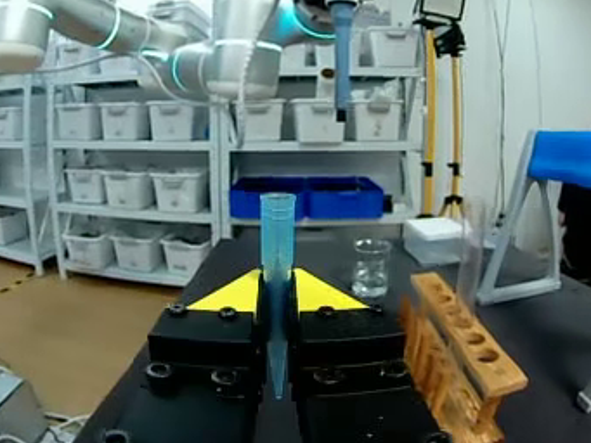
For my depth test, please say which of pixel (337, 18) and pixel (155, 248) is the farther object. Pixel (155, 248).
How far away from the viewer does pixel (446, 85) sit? Approx. 2.33 meters.
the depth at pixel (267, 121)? Approx. 1.97 meters.
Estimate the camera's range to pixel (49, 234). Approx. 2.35 meters.
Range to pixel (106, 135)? Approx. 2.02 meters.
